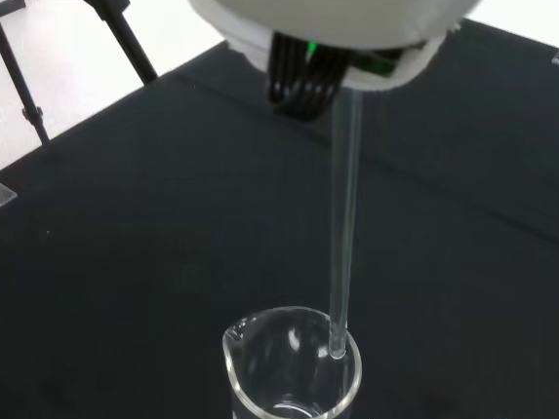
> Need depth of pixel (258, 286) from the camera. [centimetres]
45.3 centimetres
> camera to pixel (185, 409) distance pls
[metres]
0.379 metres
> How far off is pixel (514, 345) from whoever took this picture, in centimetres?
42.0 centimetres
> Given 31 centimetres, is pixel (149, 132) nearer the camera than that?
No
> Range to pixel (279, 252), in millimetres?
479 millimetres
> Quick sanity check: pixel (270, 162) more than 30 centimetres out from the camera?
Yes
